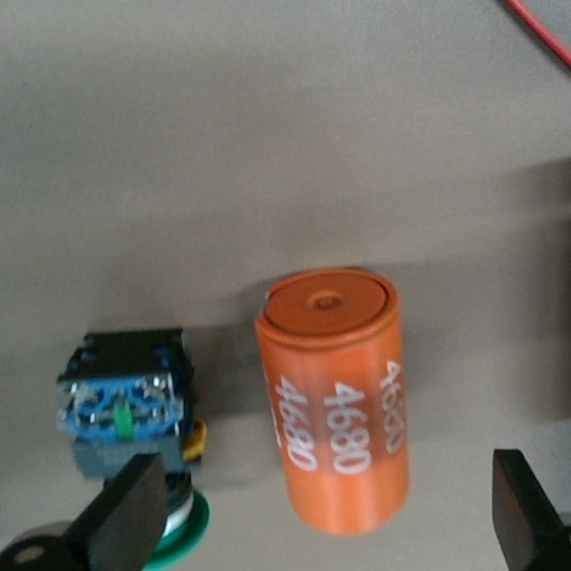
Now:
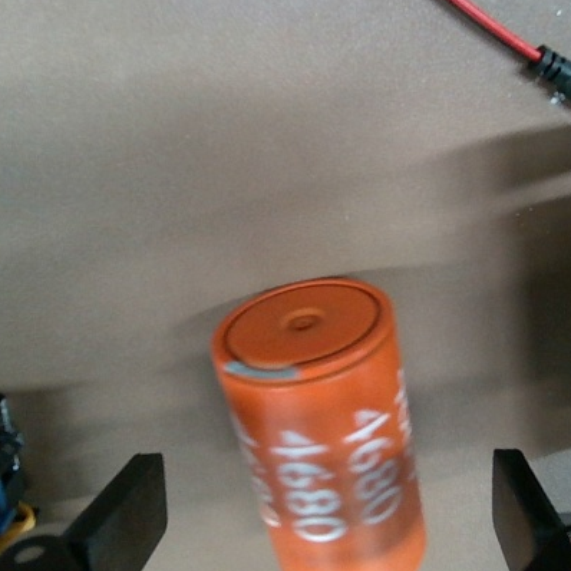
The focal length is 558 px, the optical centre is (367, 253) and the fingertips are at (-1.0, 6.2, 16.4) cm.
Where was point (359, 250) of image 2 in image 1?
[431, 240]
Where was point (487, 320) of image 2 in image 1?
[541, 301]
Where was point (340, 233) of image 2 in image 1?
[415, 226]
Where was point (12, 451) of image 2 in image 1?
[190, 372]
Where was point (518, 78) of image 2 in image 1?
out of view
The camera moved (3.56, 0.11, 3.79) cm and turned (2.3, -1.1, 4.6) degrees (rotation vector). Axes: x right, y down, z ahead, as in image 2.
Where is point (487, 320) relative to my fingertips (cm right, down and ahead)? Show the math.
Match in image 1: (541, 301)
Lens distortion: small
With the camera's turn undone = (541, 301) rotated by (-2.3, 1.1, -4.6) degrees = (558, 309)
Parallax in x = 558 − 487 = 71 px
Pixels from centre = 558 − 367 = 191 px
Depth = (focal length × move right − pixels from centre × move ahead) / parallax = (558 × 3.56 − 191 × 3.79) / 71 = (1986.48 − 723.89) / 71 = 1262.59 / 71 = 17.8 cm
Right of the camera = (x − centre x) × depth / focal length = (487 − 367) × 17.8 / 558 = 3.8 cm
Down from the camera = (y − centre y) × depth / focal length = (320 − 253) × 17.8 / 558 = 2.1 cm
Offset = (right, down, depth) − fingertips = (3.8, 2.1, 17.8) − (-1.0, 6.2, 16.4) = (4.8, -4.1, 1.4) cm
Between the fingers? no
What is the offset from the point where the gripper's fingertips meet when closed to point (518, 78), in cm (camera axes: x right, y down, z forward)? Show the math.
Match in image 1: out of view, so can't triangulate
Depth by eye ≈ 14.7 cm
Right of the camera = (x − centre x) × depth / focal length = (518 − 367) × 14.7 / 558 = 4.0 cm
Down from the camera = (y − centre y) × depth / focal length = (78 − 253) × 14.7 / 558 = -4.6 cm
Offset = (right, down, depth) − fingertips = (4.0, -4.6, 14.7) − (-1.0, 6.2, 16.4) = (5.0, -10.8, -1.7) cm
Between the fingers? no
